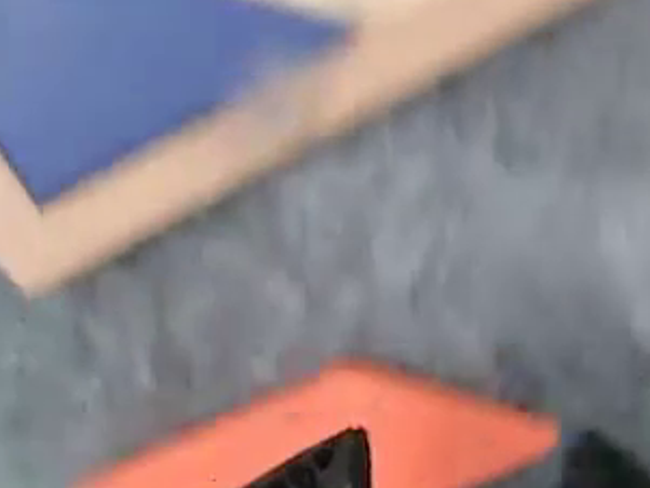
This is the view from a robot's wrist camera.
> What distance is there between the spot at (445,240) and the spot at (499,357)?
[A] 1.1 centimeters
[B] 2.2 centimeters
B
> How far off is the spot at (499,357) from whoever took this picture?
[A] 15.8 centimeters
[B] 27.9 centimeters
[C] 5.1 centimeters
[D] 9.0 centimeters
A
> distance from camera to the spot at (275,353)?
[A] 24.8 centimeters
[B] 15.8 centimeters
B
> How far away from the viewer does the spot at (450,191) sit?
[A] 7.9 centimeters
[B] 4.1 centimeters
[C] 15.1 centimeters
C
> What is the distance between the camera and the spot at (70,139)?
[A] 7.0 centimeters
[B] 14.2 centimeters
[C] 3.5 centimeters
B
